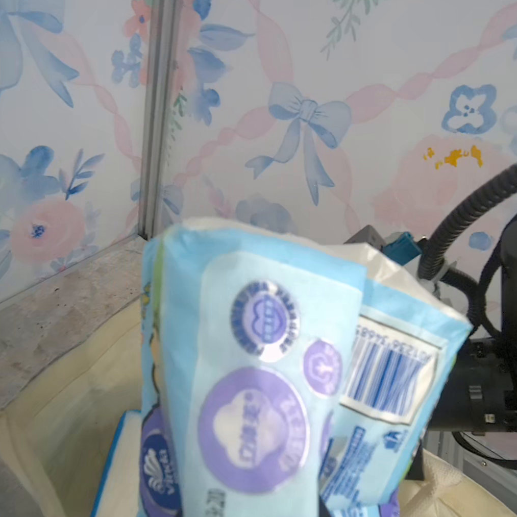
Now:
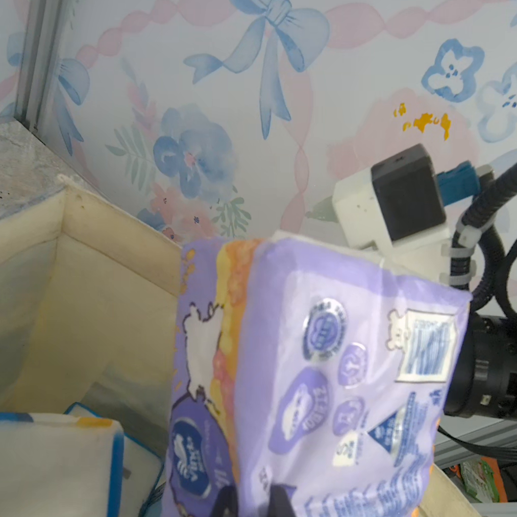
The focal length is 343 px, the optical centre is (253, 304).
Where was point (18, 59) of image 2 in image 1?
[137, 196]
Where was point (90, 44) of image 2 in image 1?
[181, 172]
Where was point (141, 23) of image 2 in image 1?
[212, 148]
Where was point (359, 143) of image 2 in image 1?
[398, 189]
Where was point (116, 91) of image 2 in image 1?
[201, 198]
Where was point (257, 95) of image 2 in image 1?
[304, 174]
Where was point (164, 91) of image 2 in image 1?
[234, 190]
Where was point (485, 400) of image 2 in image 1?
moved
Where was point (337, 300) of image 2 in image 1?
moved
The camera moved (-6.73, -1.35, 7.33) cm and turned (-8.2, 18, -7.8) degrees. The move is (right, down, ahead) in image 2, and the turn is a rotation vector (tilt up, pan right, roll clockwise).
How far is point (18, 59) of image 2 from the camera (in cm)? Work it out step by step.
Same point in image 1: (137, 196)
Lens distortion: small, but non-square pixels can throw off triangulation
Estimated depth: about 54.0 cm
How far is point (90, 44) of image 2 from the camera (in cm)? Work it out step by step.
Same point in image 1: (181, 172)
Lens distortion: small, but non-square pixels can throw off triangulation
Estimated depth: about 53.5 cm
